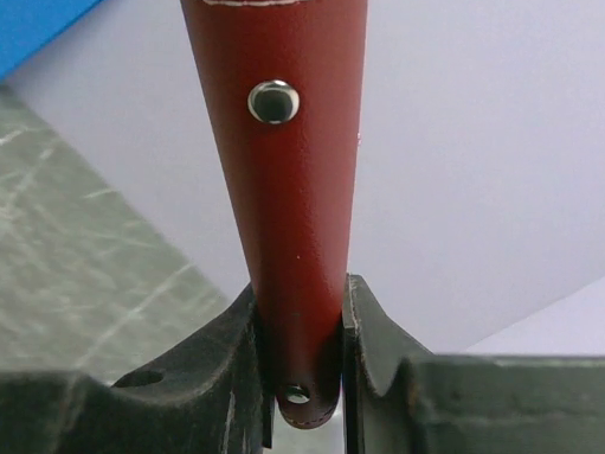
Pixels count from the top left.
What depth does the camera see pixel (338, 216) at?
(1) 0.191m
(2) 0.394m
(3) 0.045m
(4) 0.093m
(4) 0.093m
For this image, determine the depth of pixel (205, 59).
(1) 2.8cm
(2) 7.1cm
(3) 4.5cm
(2) 7.1cm
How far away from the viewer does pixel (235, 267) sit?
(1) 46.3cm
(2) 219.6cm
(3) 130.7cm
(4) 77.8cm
(4) 77.8cm
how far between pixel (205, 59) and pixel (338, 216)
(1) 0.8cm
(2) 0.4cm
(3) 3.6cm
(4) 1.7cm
(3) 3.6cm
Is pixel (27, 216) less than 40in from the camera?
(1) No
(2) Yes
(2) Yes
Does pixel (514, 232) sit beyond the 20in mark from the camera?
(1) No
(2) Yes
(2) Yes
